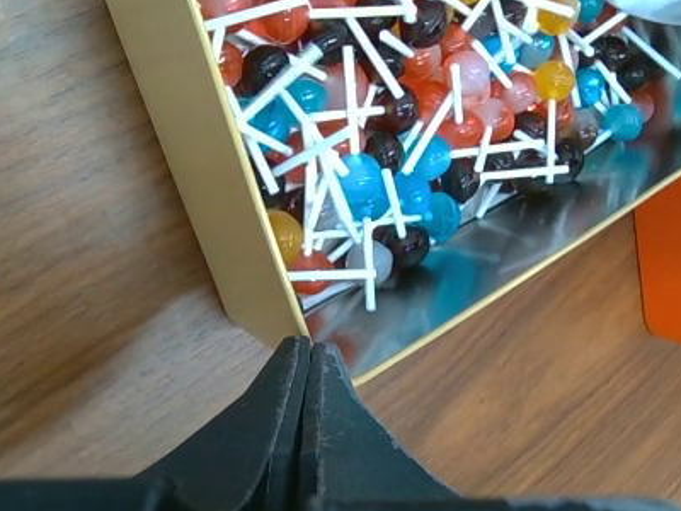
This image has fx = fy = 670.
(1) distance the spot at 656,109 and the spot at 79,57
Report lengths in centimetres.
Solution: The spot at 79,57 lies at a distance from the spot at 656,109 of about 19.6 cm.
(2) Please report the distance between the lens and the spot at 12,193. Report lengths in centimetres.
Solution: The estimated depth of the spot at 12,193 from the camera is 15.7 cm.
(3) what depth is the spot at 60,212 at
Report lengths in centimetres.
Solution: From the viewpoint of this photo, the spot at 60,212 is 16.3 cm away.
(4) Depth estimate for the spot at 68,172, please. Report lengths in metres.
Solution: Relative to the camera, the spot at 68,172 sits at a depth of 0.162 m.
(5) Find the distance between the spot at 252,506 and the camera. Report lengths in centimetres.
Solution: Looking through the camera, the spot at 252,506 is about 6.3 cm away.
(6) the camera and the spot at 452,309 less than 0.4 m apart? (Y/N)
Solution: Y
